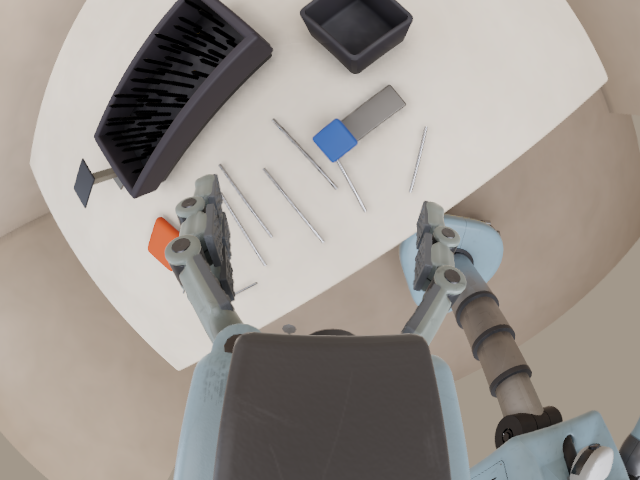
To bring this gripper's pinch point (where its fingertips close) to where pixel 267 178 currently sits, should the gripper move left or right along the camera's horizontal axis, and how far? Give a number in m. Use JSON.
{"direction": "left", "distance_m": 0.100}

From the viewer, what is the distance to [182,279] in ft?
0.263

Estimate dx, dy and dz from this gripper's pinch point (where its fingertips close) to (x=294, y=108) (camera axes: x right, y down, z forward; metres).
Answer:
(-0.046, -0.209, 0.249)

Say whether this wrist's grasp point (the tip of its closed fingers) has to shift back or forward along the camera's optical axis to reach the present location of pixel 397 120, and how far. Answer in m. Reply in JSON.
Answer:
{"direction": "forward", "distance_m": 0.232}

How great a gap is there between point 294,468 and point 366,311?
1507 mm

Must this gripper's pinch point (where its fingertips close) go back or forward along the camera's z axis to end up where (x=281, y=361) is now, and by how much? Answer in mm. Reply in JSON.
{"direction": "back", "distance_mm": 112}

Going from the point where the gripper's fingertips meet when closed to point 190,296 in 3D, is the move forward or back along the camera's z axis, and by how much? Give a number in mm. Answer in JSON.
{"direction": "back", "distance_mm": 70}

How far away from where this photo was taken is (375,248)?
18.74 inches

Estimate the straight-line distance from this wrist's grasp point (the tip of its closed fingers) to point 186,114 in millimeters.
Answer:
324

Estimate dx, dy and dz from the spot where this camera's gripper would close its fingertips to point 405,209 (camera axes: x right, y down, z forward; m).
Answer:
(0.154, -0.037, 0.292)

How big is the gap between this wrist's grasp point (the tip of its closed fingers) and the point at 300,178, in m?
0.315

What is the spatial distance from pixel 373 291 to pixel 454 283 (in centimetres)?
134.3

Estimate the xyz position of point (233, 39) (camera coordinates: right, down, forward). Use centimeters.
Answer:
(-14.9, -34.5, 31.7)

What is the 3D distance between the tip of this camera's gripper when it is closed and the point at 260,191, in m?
0.348

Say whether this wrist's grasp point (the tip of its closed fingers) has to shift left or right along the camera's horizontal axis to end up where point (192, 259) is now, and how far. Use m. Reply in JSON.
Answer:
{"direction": "left", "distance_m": 0.046}

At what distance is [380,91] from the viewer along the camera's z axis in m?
0.350

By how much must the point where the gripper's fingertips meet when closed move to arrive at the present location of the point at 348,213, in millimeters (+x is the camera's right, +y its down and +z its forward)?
(51, -30, 312)

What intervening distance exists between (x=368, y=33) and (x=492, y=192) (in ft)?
3.580

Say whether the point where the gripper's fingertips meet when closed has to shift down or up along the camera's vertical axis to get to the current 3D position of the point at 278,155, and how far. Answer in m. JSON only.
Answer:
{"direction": "up", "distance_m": 0.134}

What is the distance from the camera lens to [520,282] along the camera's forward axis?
3.979 ft
